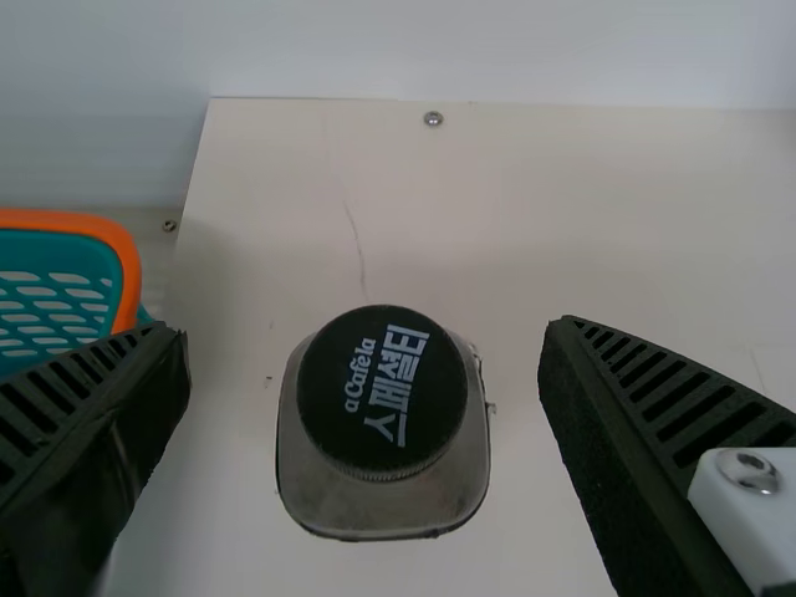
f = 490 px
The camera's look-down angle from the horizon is 66 degrees.
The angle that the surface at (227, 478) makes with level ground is 0 degrees.
